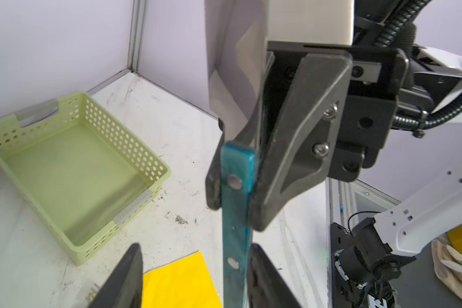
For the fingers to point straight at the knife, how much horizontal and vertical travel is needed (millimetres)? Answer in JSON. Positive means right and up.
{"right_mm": 16, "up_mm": 11}
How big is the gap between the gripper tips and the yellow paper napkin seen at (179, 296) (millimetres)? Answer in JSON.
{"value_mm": 385}
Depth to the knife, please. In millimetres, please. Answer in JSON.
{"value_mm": 95}
